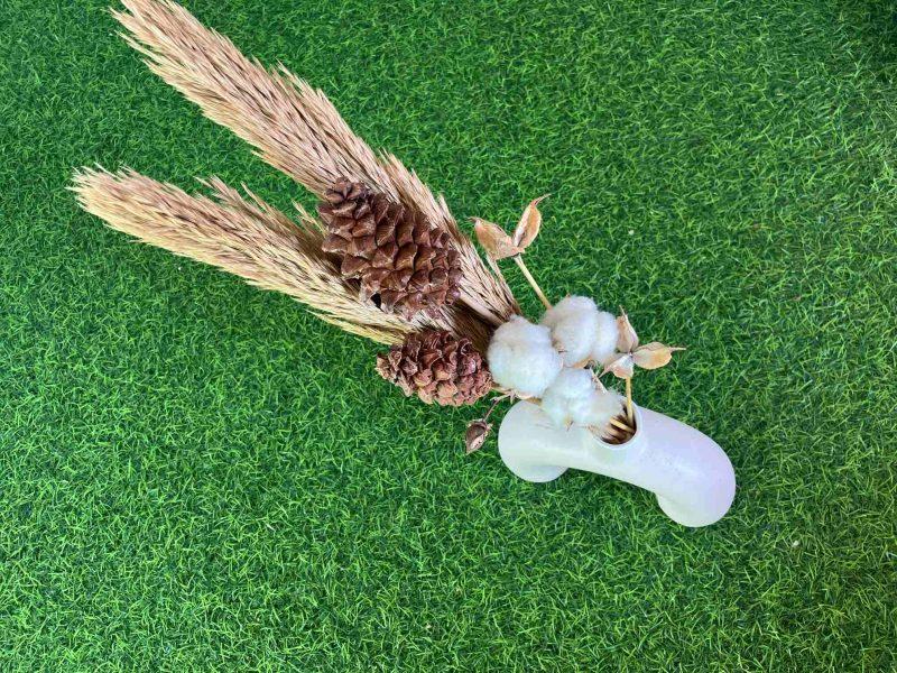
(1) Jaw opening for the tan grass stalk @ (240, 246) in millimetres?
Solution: 44 millimetres.
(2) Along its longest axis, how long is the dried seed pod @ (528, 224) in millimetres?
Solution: 38 millimetres.
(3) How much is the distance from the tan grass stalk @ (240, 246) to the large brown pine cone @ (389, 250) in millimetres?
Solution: 89 millimetres.
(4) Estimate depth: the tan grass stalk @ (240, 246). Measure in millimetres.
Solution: 545 millimetres.
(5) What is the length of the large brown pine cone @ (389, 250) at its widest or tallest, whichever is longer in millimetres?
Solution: 97 millimetres.
